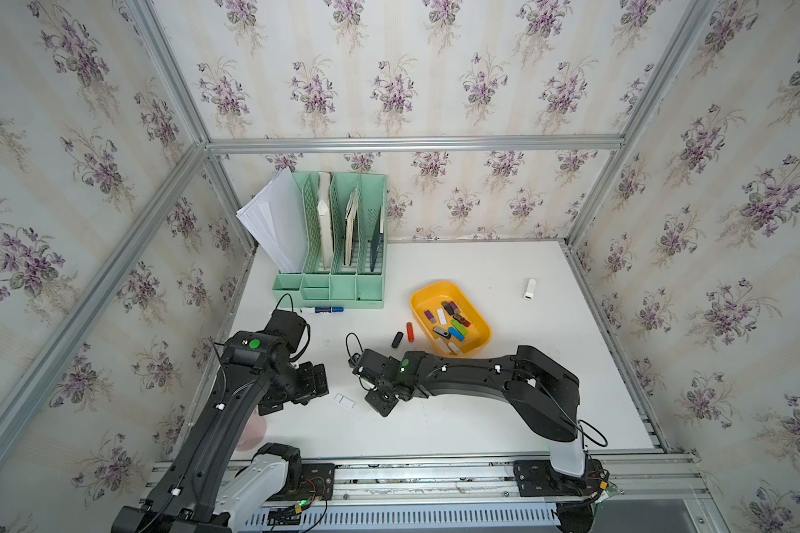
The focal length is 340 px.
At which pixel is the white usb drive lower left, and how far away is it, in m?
(347, 402), 0.860 m
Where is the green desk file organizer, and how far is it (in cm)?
(344, 256), 112.6 cm
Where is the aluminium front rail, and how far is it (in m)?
(680, 477), 0.784 m
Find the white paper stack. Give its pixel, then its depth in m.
(275, 216), 0.972 m
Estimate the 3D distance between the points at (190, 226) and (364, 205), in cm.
51.4
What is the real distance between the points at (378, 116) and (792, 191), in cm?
87.8
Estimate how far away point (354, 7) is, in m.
0.756
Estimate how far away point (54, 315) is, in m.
0.562
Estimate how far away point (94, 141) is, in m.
0.636
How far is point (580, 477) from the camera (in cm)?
62.4
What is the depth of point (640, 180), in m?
0.951
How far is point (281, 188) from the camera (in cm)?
99.1
